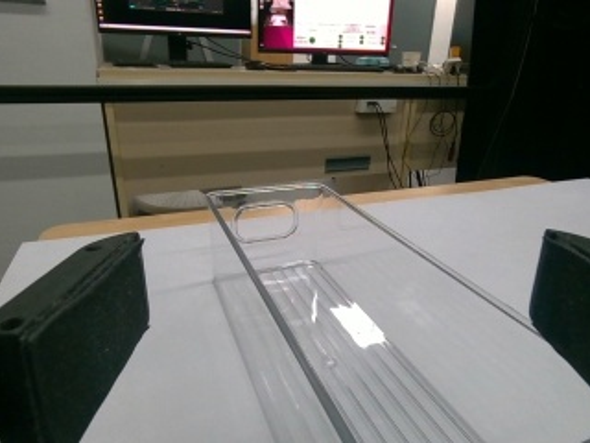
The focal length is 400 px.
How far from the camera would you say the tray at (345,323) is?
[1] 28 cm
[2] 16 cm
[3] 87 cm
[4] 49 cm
[1]
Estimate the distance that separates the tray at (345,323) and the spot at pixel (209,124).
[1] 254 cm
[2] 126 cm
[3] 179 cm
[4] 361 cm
[2]
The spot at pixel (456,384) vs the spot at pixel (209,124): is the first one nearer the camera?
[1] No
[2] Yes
[2]
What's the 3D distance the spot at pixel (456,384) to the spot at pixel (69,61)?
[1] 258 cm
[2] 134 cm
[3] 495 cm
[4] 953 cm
[2]
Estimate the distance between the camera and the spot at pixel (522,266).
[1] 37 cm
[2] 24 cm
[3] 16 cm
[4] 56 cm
[1]
